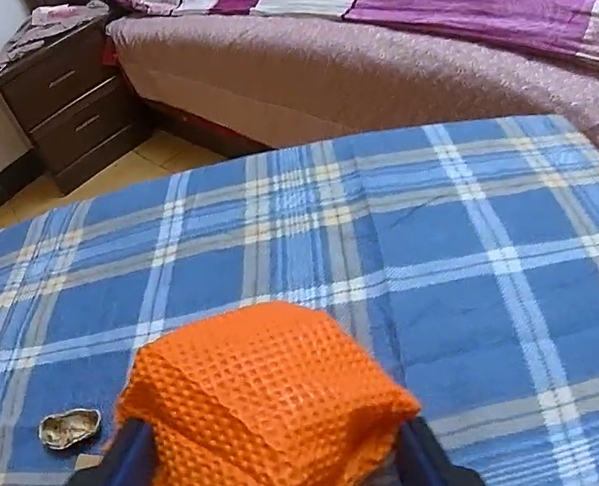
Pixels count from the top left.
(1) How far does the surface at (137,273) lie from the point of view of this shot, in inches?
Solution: 8.5 inches
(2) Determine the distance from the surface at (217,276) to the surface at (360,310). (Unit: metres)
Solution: 0.068 metres
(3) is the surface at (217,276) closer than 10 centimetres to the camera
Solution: no
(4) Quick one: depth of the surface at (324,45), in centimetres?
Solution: 75.5 centimetres
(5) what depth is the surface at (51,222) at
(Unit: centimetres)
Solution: 27.4 centimetres
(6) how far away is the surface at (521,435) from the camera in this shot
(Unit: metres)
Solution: 0.124 metres
